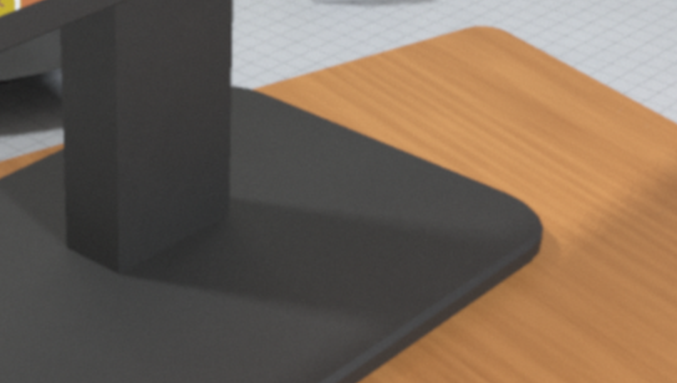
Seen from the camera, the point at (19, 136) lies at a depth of 72 centimeters.
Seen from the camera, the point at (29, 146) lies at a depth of 72 centimeters.
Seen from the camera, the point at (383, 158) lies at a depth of 70 centimeters.
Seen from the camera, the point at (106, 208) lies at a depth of 61 centimeters.
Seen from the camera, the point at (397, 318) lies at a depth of 60 centimeters.
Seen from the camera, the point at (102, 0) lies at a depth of 55 centimeters.
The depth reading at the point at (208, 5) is 61 centimeters.
